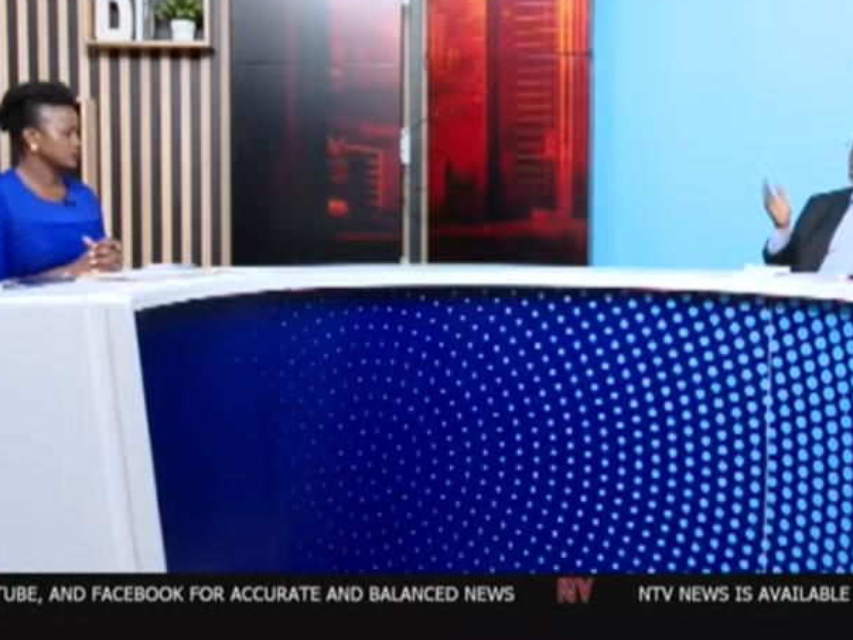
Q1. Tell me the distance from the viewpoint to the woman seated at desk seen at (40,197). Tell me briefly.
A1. Roughly 4.55 metres.

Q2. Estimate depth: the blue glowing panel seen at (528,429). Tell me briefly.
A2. Approximately 3.28 metres.

